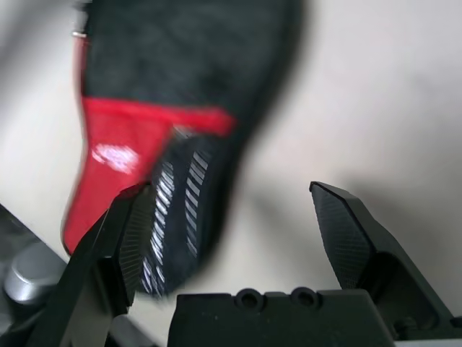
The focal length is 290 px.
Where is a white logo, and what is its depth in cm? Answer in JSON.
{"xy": [120, 158], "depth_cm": 18.9}
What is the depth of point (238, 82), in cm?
20.4
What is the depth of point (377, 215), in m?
0.181
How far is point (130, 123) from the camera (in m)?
0.191
